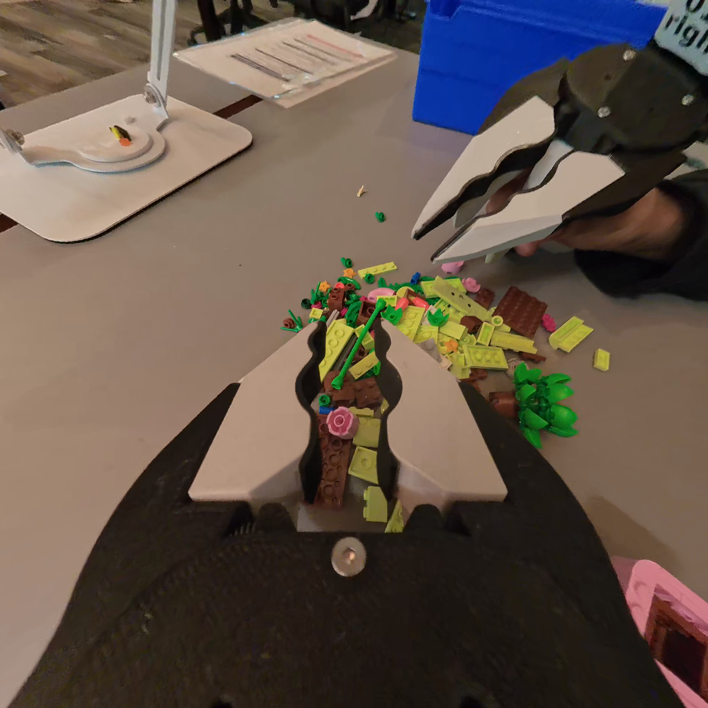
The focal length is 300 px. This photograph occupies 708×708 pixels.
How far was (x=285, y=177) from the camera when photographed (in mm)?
299

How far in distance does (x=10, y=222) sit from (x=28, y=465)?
21.0 centimetres

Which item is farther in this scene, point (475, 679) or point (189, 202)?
point (189, 202)

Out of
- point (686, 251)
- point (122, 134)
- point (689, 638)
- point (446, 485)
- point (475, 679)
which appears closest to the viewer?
point (475, 679)

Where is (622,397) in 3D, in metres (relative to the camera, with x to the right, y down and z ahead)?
(0.185, 0.030, 0.205)

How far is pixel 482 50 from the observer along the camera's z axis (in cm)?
30.8

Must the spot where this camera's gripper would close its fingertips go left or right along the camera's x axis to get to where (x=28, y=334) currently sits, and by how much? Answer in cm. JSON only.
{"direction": "left", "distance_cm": 20.7}

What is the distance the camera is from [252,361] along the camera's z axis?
0.636 ft

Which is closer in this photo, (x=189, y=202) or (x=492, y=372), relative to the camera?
(x=492, y=372)

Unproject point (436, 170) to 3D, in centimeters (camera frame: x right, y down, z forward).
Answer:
(9.2, -20.5, 33.2)

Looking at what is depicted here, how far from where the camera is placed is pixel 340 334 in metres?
0.197

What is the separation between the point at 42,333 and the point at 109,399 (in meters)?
0.071

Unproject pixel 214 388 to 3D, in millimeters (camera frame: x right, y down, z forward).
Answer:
(-85, 21, 182)

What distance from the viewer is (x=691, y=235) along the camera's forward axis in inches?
8.52

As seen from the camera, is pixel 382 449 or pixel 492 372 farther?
pixel 492 372

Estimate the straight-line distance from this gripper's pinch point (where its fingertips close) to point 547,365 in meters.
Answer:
0.152

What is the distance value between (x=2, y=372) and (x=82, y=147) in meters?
0.228

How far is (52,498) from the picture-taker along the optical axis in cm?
14.6

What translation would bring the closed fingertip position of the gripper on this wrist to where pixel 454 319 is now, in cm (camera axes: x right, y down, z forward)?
(7.2, -1.0, 6.1)

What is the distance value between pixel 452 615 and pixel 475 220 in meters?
0.157

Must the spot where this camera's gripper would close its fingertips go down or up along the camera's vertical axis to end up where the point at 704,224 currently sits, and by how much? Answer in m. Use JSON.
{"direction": "up", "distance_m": 0.076}

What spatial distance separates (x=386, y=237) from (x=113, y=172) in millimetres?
257

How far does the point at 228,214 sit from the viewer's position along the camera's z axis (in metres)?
0.264

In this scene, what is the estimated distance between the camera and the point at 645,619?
0.332ft

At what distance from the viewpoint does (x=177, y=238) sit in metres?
0.243

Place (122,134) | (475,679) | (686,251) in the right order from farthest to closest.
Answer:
(122,134) > (686,251) > (475,679)

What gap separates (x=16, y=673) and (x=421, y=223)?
26.2 cm
